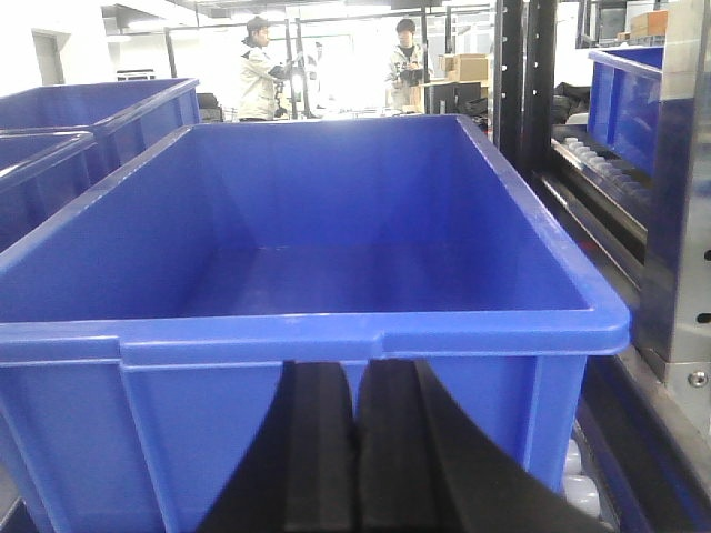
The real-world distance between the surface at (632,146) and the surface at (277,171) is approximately 641 mm.
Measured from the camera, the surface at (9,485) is 355 mm away.
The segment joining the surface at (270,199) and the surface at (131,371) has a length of 454 mm.
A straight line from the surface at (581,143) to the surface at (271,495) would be 1136 mm long.
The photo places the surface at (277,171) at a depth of 697 mm.
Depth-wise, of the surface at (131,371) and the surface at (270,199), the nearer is the surface at (131,371).
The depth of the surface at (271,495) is 73 mm.
